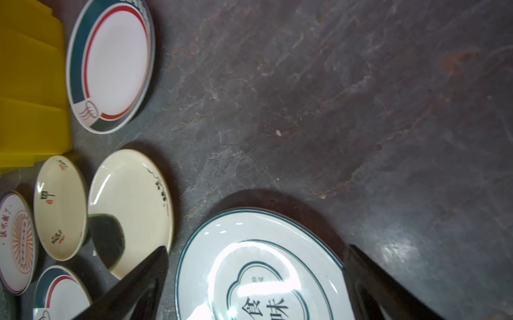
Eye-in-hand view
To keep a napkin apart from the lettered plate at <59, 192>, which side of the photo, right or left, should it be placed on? right
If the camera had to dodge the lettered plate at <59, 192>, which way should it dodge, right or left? right
